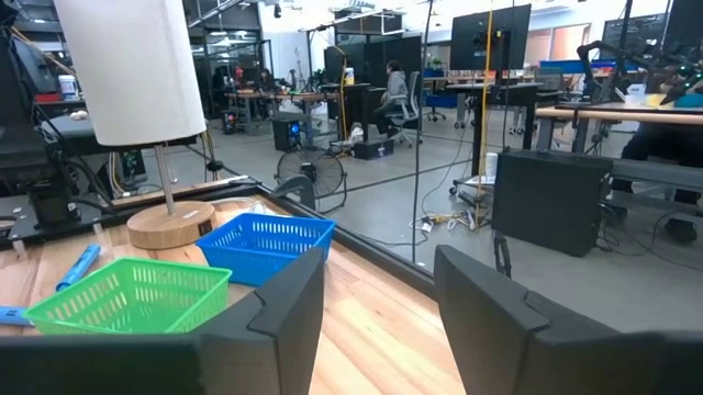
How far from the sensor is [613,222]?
8.041ft

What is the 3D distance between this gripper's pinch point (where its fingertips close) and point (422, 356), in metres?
0.261

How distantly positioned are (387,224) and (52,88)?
3.329 m

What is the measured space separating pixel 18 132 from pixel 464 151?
4.734 meters

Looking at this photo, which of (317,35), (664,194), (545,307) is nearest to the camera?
(545,307)

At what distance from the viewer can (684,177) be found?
195.5cm

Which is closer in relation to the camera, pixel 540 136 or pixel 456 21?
pixel 540 136

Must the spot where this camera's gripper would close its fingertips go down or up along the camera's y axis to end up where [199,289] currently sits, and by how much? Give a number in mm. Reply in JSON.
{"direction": "down", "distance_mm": 80}

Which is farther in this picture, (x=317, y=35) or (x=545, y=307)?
(x=317, y=35)

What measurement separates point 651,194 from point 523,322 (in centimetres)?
309.5

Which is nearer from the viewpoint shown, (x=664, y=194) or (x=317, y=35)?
(x=664, y=194)

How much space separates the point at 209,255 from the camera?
1.445 ft

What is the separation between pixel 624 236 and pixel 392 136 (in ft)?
11.437

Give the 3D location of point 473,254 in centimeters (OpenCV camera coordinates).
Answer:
(78.4, 34.1, 221.6)

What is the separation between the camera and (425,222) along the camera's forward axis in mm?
2744

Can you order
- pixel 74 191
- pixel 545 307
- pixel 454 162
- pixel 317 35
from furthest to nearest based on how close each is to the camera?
pixel 317 35
pixel 454 162
pixel 74 191
pixel 545 307

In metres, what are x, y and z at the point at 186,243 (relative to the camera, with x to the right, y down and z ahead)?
(-0.261, 0.070, 0.568)

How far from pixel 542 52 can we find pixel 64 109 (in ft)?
17.379

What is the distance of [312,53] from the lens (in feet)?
16.008

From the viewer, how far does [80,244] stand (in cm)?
58.6

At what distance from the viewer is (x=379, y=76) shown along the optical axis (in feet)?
16.069

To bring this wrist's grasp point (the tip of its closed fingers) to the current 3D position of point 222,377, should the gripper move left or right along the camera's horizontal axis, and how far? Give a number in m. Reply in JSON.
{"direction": "left", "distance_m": 0.023}

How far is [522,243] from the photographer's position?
2.303m

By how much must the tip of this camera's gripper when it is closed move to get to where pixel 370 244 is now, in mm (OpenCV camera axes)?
(22, 46, 406)

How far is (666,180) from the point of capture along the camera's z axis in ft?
6.608

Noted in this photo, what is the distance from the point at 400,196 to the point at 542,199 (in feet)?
4.438

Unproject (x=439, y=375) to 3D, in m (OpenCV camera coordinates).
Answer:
(0.079, 0.153, 0.306)
